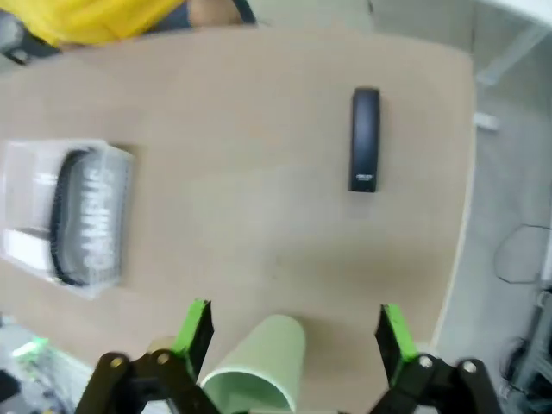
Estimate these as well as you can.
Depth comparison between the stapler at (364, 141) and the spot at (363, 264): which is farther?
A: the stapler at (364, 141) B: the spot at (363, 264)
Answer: B
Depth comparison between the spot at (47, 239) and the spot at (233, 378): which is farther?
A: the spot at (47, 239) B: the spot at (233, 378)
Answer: A
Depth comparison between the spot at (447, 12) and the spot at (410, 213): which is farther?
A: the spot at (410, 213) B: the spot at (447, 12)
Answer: B
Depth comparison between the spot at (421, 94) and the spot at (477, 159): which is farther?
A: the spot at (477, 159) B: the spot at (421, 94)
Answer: A
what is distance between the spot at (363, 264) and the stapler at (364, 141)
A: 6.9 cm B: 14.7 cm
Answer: B
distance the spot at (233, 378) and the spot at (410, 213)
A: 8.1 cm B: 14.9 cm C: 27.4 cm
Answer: C
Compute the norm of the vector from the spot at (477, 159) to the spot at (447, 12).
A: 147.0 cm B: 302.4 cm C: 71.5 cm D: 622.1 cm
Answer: C
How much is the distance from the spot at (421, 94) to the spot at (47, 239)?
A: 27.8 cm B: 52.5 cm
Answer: B
